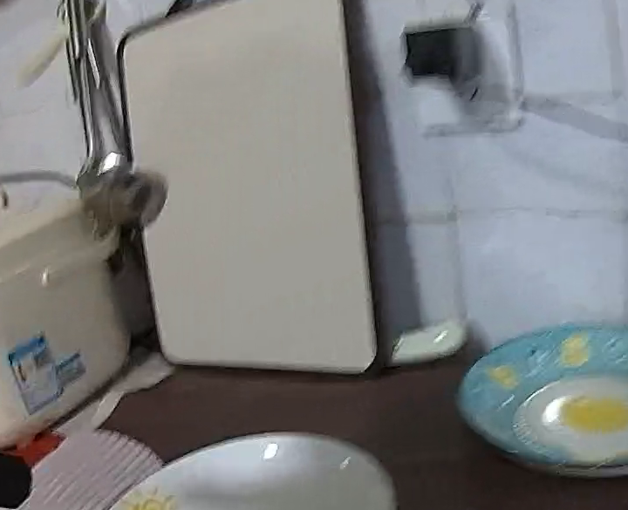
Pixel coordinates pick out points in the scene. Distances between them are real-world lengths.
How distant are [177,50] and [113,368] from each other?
0.340 m

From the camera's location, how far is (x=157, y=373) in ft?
2.213

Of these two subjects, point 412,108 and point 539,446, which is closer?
point 539,446

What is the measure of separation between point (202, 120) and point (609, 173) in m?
0.365

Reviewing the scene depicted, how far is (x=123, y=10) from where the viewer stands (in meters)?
0.653

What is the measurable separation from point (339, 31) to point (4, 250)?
1.173 ft

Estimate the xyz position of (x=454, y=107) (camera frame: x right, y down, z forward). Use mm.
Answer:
(111, -124, 516)

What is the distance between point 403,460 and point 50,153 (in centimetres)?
58.5

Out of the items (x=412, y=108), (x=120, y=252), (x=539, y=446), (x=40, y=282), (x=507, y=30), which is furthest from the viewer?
(x=120, y=252)

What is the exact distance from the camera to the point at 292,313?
23.09 inches

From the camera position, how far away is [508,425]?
16.68 inches

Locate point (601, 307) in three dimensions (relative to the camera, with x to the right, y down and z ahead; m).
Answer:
(0.237, 0.037, 0.499)

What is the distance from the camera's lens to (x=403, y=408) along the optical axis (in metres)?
0.493

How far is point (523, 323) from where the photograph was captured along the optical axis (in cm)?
54.1

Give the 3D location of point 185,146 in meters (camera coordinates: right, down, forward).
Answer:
(-0.126, -0.110, 0.624)

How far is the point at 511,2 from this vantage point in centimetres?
46.7

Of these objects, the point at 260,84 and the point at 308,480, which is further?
the point at 260,84

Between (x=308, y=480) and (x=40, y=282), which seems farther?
(x=40, y=282)

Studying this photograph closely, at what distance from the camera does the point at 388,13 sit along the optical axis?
52.2 centimetres

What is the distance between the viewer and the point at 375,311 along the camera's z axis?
0.547 m

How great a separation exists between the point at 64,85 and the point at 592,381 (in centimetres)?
64.9

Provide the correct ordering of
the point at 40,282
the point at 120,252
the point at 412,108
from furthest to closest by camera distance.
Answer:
the point at 120,252, the point at 40,282, the point at 412,108

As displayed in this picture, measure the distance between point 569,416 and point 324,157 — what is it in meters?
0.287
